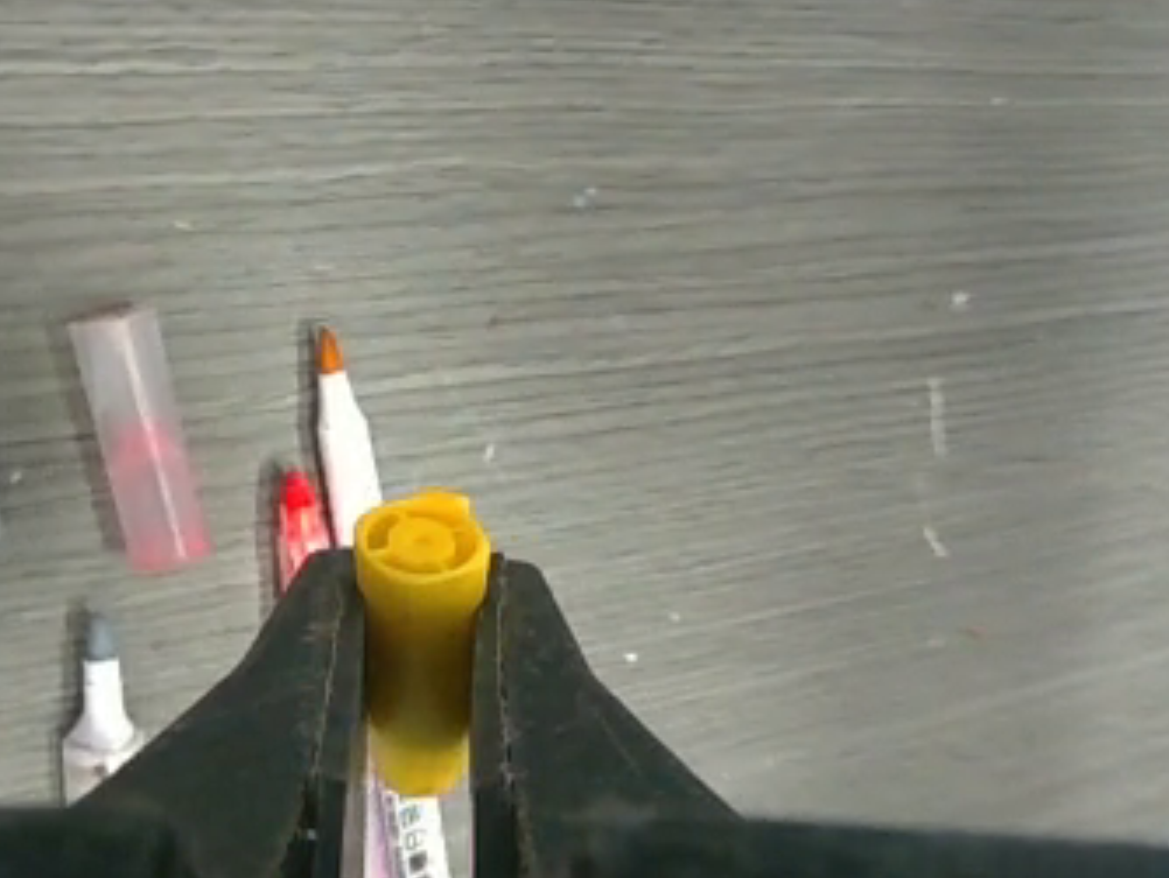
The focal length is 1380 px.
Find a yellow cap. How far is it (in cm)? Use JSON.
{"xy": [421, 550], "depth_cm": 12.4}
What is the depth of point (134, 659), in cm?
21.7
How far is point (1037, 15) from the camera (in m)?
0.28
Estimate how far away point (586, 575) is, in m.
0.25
